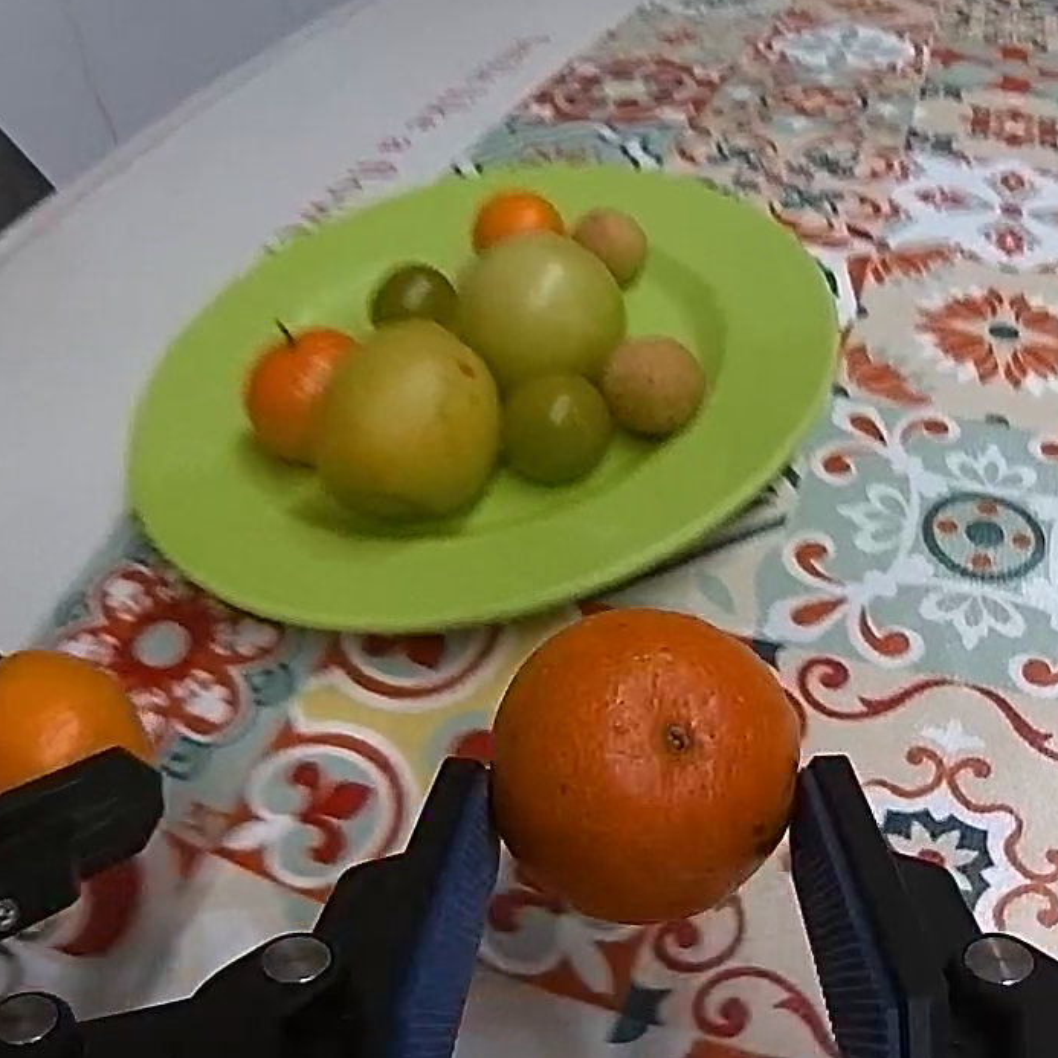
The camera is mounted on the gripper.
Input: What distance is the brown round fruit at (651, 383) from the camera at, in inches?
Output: It's about 9.4 inches away.
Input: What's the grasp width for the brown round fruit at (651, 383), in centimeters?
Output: My estimate is 2.6 centimeters.
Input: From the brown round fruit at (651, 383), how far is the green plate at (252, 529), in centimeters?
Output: 11.2 centimeters or so.
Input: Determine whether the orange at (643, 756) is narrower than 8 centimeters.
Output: Yes.
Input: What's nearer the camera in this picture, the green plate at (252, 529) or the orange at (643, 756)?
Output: The orange is nearer.
